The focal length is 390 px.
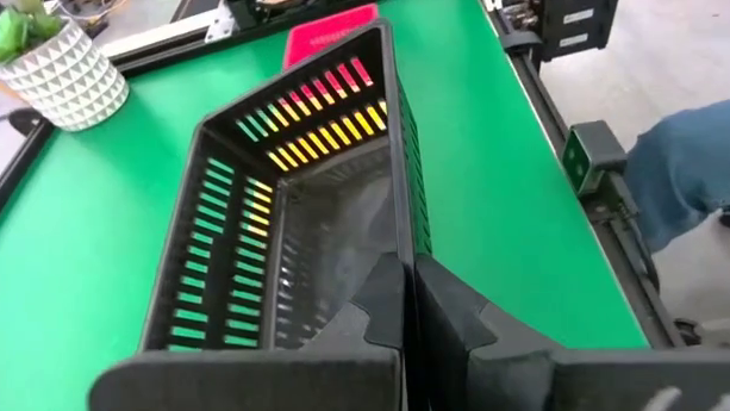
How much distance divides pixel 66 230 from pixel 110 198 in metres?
0.064

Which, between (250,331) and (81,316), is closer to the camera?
(250,331)

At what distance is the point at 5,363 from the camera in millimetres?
388

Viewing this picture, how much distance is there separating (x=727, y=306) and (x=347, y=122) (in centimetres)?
132.0

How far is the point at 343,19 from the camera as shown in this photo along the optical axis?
0.477 metres

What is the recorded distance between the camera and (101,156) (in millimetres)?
571

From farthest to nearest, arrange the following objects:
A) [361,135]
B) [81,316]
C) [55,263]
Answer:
[55,263] → [81,316] → [361,135]

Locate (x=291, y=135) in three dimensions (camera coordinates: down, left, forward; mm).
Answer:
(-37, 38, 202)

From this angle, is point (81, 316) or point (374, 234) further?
point (81, 316)

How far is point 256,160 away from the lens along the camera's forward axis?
8.31 inches

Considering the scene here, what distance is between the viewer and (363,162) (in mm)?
202

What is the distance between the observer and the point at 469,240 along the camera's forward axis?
0.327 meters

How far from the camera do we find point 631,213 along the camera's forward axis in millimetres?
280

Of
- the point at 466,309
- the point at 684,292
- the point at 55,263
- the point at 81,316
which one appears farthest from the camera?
the point at 684,292

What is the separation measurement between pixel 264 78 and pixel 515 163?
39.1cm

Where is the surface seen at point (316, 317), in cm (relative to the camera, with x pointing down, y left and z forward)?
(5.1, 2.2, 17.5)

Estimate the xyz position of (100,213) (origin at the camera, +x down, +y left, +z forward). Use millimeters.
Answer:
(11, 335, 491)

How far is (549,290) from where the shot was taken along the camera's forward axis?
0.285 metres

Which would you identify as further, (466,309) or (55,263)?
(55,263)

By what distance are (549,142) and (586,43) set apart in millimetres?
430

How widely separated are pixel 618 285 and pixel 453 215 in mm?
136

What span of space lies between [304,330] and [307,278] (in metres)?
0.025

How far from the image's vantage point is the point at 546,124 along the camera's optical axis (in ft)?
1.265
